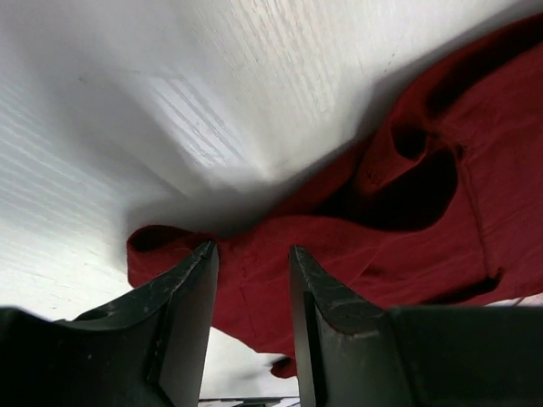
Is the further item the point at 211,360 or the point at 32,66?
the point at 211,360

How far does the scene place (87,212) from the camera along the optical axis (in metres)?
0.14

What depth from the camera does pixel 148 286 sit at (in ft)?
0.31

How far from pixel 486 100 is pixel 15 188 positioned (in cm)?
17.0

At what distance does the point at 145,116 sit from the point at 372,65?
78mm

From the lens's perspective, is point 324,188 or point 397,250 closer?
point 324,188

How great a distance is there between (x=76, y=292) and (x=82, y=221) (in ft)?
0.20

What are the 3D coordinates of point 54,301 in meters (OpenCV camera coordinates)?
(-0.113, 0.051, 0.182)

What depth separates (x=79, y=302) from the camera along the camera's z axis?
19.0 centimetres

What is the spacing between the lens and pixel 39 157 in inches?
4.38

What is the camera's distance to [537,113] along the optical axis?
0.16m

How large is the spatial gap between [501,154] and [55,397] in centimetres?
20.9

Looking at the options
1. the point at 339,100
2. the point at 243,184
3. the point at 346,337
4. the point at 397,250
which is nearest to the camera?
the point at 346,337

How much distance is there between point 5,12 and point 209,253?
0.290ft

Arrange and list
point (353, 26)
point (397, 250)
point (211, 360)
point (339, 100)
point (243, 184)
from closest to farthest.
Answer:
point (353, 26) → point (339, 100) → point (243, 184) → point (397, 250) → point (211, 360)

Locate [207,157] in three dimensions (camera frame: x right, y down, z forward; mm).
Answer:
(-24, -17, 134)

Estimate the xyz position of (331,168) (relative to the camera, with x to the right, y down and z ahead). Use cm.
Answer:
(2.6, -1.5, 15.4)

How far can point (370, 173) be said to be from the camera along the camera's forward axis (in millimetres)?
142

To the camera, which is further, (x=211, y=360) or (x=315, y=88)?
(x=211, y=360)

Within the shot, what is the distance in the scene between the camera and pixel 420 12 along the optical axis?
113 millimetres

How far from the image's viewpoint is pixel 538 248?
1.190ft

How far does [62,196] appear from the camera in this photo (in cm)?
12.7

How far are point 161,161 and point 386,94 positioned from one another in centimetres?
8.8
